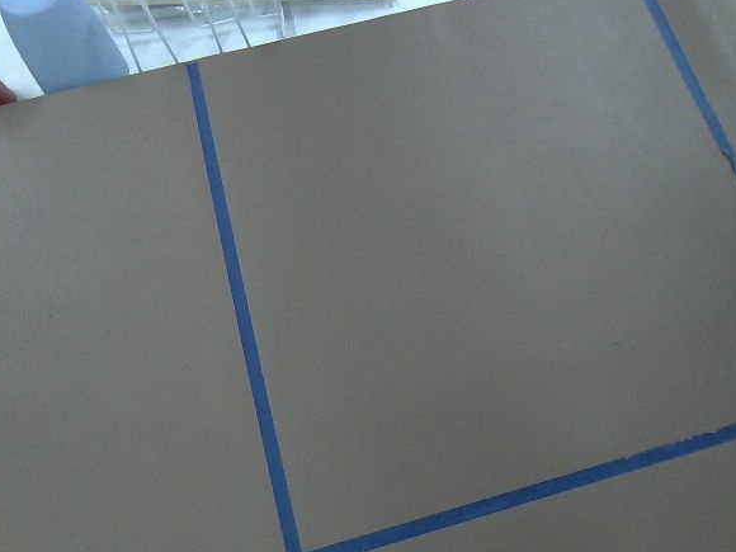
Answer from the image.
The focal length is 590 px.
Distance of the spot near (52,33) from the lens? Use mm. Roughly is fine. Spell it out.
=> four hundred seventy-one millimetres
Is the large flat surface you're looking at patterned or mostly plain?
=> It's mostly plain, with only a few tiny specks apart from the strips stuck on it.
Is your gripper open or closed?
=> I can't tell; no gripper is visible.
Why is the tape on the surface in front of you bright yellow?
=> The tape isn't yellow; it's blue.
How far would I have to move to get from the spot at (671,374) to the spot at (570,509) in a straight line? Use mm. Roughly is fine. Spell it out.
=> one hundred twenty-one millimetres
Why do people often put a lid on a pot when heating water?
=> A lid traps heat and steam, so the water boils sooner.
